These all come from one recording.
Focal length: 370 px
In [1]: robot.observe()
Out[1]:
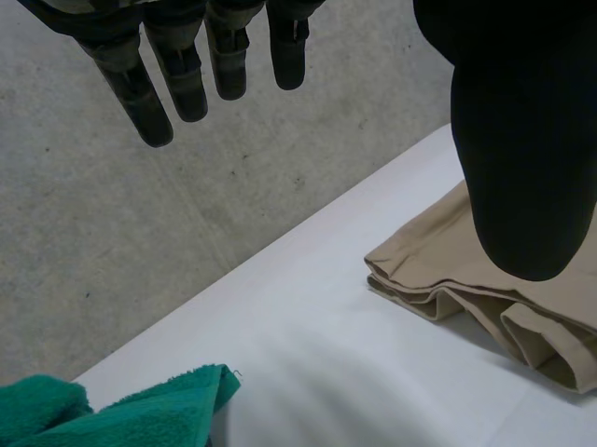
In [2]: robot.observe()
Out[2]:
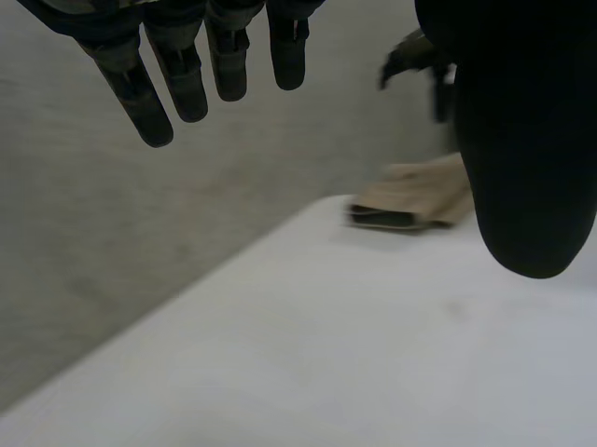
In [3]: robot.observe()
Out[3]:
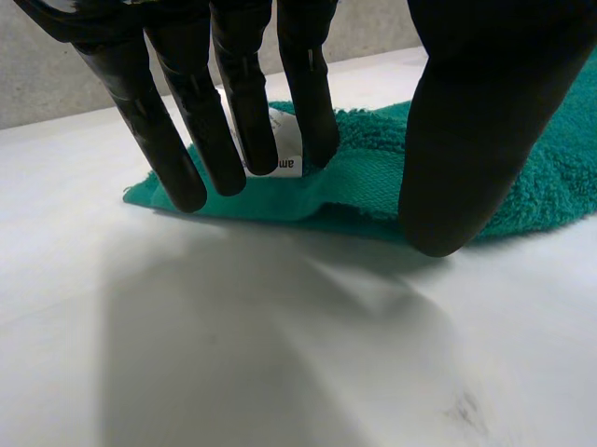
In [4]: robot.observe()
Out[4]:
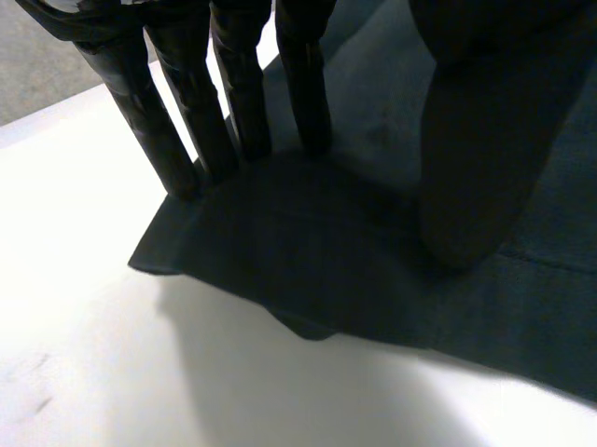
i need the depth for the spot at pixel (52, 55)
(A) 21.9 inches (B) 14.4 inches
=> (A) 21.9 inches
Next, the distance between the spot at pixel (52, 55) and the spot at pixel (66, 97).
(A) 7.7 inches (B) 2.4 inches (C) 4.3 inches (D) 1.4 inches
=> (B) 2.4 inches
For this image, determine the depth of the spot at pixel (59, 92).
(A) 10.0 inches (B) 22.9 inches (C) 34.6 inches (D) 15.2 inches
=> (B) 22.9 inches
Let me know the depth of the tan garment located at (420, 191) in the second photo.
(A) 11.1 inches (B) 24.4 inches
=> (B) 24.4 inches
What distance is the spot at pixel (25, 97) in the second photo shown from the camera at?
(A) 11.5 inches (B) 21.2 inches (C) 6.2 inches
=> (B) 21.2 inches
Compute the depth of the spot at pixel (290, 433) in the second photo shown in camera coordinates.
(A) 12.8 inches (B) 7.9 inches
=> (A) 12.8 inches
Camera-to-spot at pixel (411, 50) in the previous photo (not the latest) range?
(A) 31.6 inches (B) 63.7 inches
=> (A) 31.6 inches
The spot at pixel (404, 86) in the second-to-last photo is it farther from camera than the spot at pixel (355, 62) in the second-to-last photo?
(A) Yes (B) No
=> (B) No
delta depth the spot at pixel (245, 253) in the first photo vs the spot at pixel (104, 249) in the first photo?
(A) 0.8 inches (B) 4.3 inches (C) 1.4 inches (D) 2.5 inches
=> (B) 4.3 inches
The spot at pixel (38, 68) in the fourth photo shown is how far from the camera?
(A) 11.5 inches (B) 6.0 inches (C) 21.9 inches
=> (C) 21.9 inches
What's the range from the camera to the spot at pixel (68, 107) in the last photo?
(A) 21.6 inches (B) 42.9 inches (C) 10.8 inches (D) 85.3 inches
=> (A) 21.6 inches
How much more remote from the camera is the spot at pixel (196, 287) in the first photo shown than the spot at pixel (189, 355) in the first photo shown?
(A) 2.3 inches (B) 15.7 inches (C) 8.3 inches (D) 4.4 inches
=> (C) 8.3 inches
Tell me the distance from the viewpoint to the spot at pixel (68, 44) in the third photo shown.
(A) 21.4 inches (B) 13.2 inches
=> (A) 21.4 inches
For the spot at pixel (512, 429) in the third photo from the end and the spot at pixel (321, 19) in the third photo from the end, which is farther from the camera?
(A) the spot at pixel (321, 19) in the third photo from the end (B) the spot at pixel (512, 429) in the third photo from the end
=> (A) the spot at pixel (321, 19) in the third photo from the end
